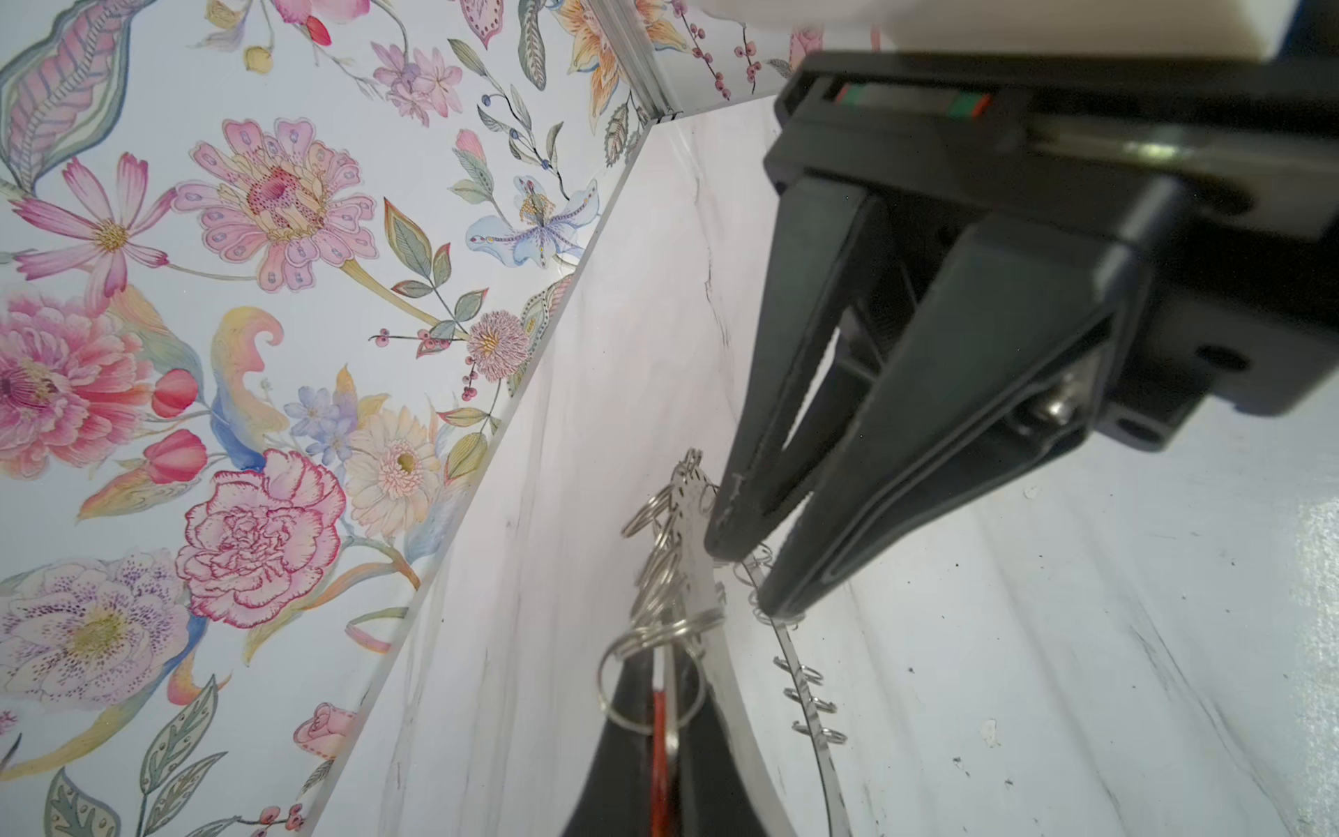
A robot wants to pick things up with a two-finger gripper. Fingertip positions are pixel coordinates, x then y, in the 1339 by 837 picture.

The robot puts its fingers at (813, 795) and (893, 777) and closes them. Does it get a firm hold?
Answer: No

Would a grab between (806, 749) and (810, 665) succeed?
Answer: No

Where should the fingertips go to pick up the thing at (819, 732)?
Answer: [[787, 722], [836, 707]]

